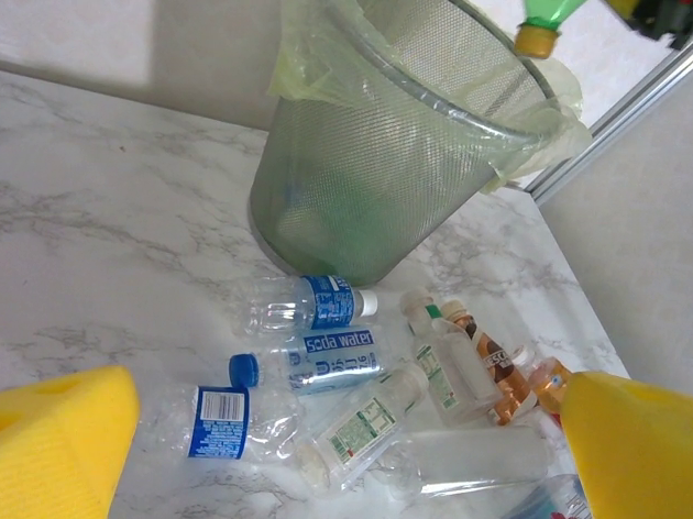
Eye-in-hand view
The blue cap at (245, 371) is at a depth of 15.1in.
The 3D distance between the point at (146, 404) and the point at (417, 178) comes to 11.9in.
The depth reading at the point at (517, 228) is 32.1in.
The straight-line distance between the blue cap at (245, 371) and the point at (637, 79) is 32.4in.
